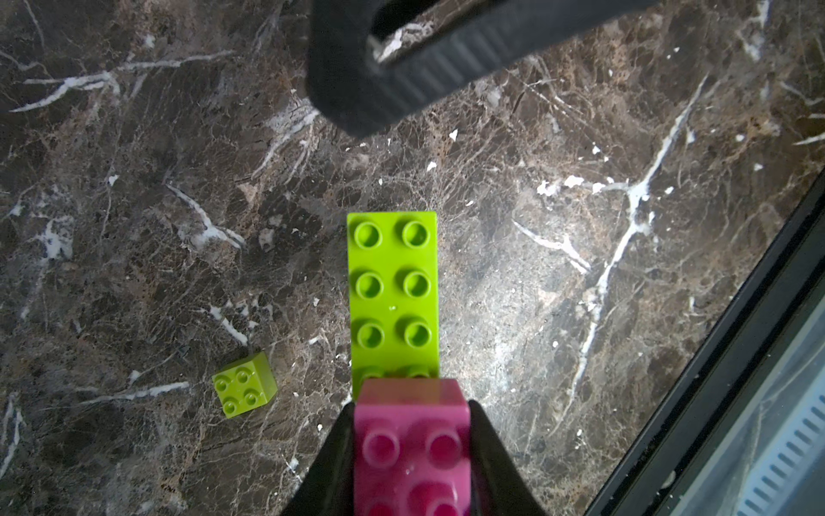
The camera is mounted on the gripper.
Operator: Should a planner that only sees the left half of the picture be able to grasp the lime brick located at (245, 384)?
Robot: yes
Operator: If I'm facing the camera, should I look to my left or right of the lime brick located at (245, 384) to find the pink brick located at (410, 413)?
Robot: left
